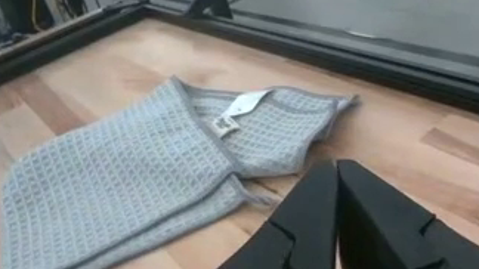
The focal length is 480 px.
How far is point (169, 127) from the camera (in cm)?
40.3
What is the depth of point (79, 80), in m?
0.606
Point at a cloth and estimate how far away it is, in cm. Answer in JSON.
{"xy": [132, 181], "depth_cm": 37.0}
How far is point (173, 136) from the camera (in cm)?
39.1
